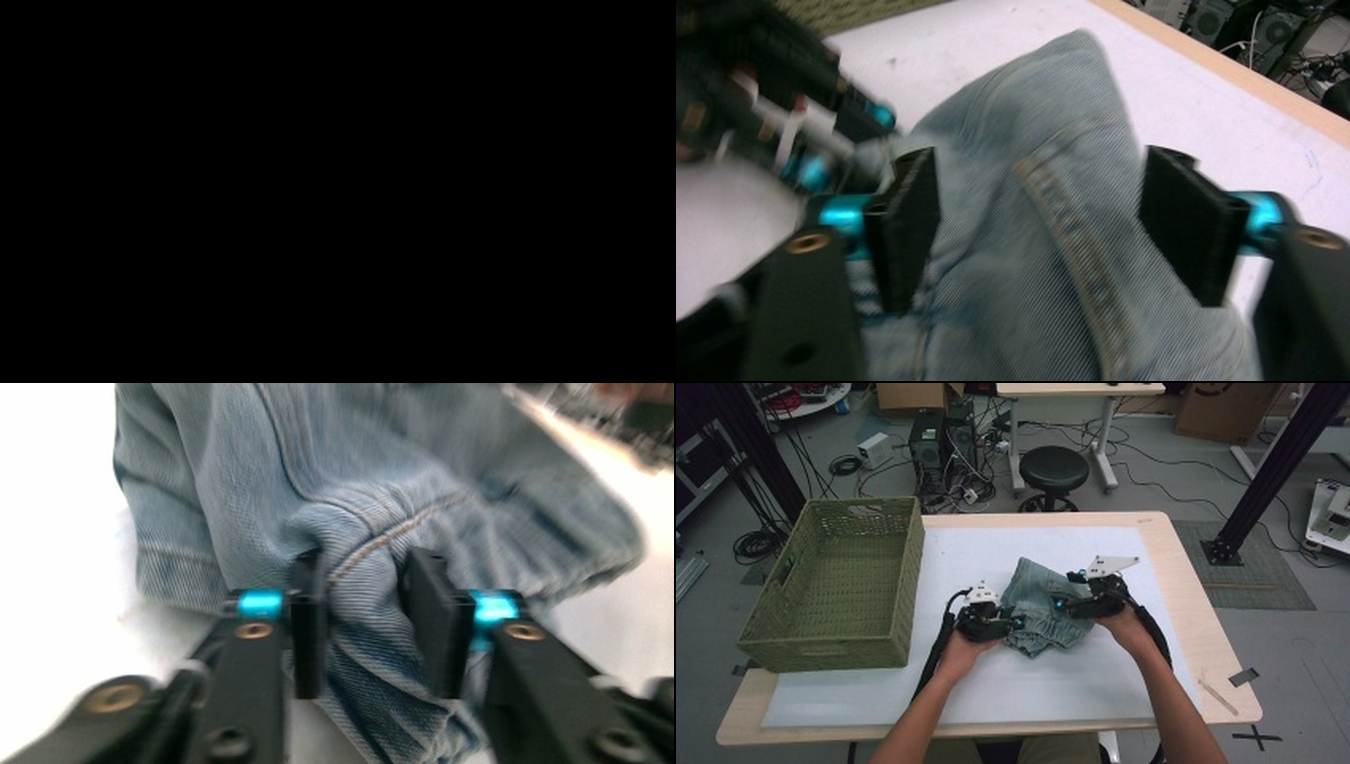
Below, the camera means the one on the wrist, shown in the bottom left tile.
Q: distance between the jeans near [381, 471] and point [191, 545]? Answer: 0.079 m or so.
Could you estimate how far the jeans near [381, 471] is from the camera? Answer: That's 0.140 m.
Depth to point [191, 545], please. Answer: I'd say 0.113 m.
